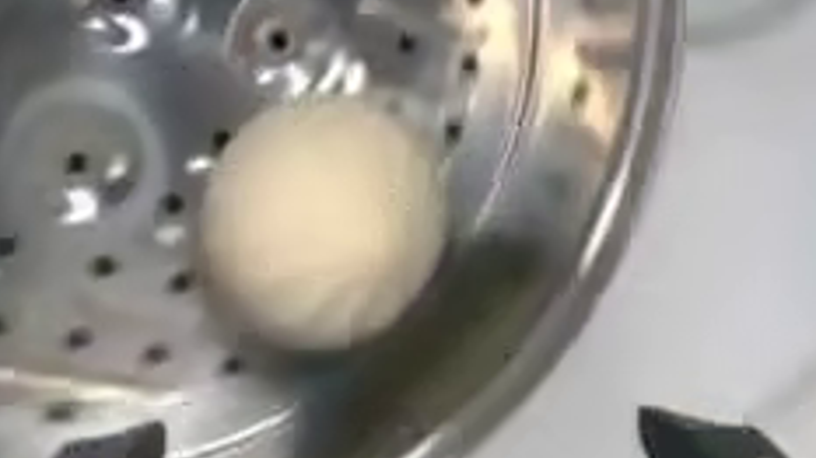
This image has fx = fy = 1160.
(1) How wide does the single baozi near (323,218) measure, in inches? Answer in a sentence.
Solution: The width of the single baozi near (323,218) is 2.8 inches.
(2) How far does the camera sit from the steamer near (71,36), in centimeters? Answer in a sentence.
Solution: The depth of the steamer near (71,36) is 33.2 centimeters.
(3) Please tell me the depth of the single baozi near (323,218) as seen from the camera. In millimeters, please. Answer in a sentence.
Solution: The distance between the lens and the single baozi near (323,218) is 328 millimeters.
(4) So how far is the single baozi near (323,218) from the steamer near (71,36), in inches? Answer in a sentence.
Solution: The distance from the single baozi near (323,218) to the steamer near (71,36) is 3.5 inches.
